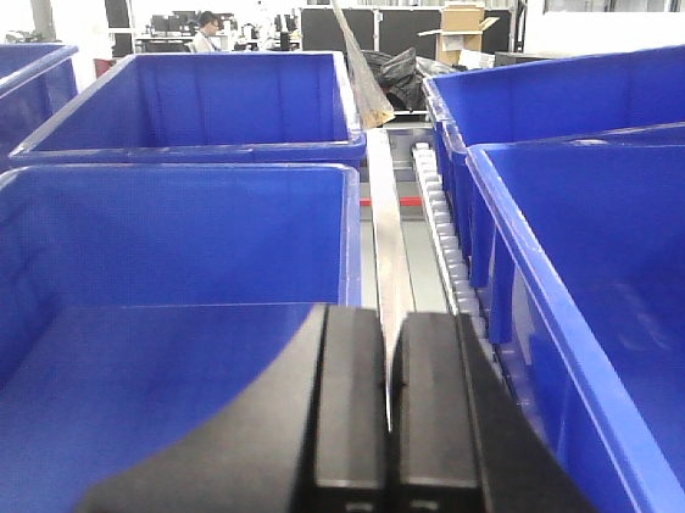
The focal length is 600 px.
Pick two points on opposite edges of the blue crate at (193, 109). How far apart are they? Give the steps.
Physical size ≈ 35.1 cm
Edges: (65, 109), (355, 110)
Apparent size = √((355 - 65)² + (110 - 109)²) = 290 px
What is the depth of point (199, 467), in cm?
7.0
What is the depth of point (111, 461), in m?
0.459
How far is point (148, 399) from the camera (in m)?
0.517
